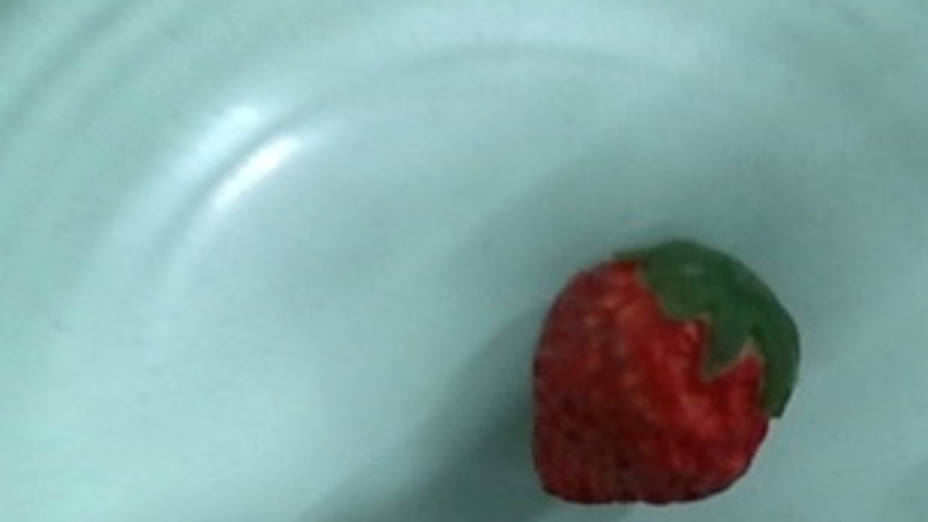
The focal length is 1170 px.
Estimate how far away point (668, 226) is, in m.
0.16
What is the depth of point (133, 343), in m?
0.15
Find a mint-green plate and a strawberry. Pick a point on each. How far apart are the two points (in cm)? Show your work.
Mint-green plate: pixel (163, 223), depth ≈ 15.2 cm
Strawberry: pixel (665, 352), depth ≈ 14.1 cm
Difference across the image ≈ 6.6 cm
Depth difference = 15.2 − 14.1 = 1.1 cm
Straight-line distance = √(difference across the image² + depth difference²) = √(6.6² + 1.1²) = 6.7 cm
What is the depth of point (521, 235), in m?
0.16
